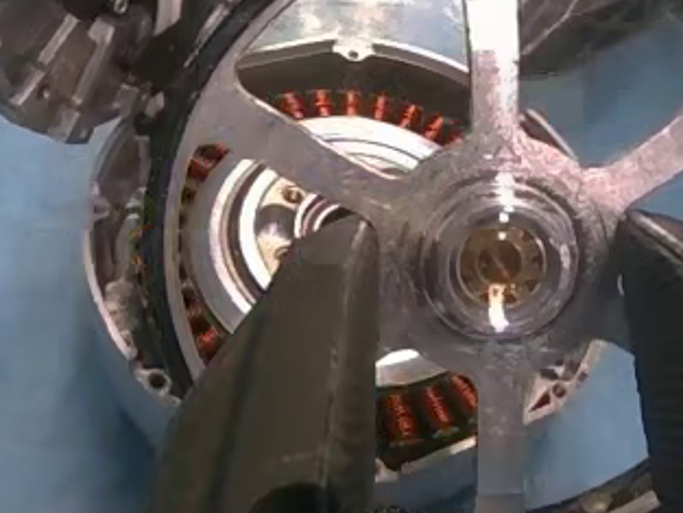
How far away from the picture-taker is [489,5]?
0.296 ft

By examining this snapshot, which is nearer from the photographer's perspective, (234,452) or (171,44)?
(234,452)

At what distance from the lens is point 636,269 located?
87 mm

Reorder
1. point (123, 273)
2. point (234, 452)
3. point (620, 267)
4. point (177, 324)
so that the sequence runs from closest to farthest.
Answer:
point (234, 452), point (620, 267), point (177, 324), point (123, 273)

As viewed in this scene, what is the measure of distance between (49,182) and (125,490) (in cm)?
6.8

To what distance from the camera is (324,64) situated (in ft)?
0.48

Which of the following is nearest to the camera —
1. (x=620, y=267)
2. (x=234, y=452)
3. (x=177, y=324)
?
(x=234, y=452)

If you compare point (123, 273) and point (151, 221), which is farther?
point (123, 273)

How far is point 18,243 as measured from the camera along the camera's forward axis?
17.4 cm

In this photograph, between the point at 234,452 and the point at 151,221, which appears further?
the point at 151,221

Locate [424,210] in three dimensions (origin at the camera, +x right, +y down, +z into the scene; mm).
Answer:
(9, -5, 94)

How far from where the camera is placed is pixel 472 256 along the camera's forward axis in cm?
9.3

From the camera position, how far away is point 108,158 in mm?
150

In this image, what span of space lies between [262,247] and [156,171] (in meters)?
0.04

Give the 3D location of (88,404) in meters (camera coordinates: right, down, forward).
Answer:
(-0.044, 0.026, 0.158)

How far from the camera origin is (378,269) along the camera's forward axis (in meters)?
0.09

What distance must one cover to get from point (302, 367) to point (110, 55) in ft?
0.28

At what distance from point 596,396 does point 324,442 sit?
122 mm

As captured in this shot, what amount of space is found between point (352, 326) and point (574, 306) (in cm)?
3.1

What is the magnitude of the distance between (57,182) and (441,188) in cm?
11.4

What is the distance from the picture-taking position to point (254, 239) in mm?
139

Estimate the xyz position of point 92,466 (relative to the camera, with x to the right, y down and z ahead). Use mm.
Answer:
(-42, 35, 152)

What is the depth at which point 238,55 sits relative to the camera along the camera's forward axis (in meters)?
0.10
